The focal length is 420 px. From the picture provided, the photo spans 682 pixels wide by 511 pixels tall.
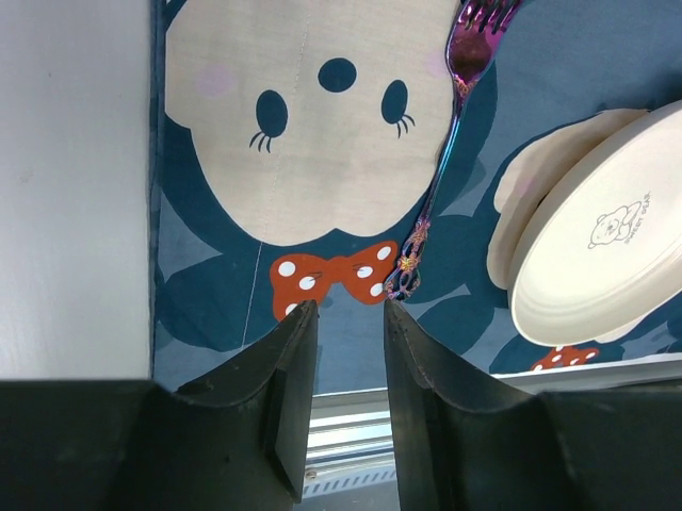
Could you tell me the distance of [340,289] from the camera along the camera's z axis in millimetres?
245

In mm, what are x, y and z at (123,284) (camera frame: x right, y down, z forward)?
(-108, 14, 199)

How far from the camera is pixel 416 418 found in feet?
0.223

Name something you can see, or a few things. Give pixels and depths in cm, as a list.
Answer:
- plate (607, 245): 30.0 cm

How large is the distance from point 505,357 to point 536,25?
0.264 meters

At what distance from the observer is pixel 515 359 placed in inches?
14.35

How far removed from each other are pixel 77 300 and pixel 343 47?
16.8 cm

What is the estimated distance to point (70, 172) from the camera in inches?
6.34

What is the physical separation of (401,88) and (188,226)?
0.113 meters

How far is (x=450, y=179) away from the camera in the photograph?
21.9cm

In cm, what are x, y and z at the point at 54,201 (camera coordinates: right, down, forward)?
(-11.7, -2.2, 16.6)

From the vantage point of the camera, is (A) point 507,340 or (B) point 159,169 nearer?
(B) point 159,169

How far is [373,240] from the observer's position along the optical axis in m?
0.228

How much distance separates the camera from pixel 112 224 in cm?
17.9

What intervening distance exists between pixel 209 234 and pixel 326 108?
0.260ft

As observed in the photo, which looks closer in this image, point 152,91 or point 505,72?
point 152,91

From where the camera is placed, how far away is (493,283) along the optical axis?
0.289 m

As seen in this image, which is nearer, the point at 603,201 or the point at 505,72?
the point at 505,72
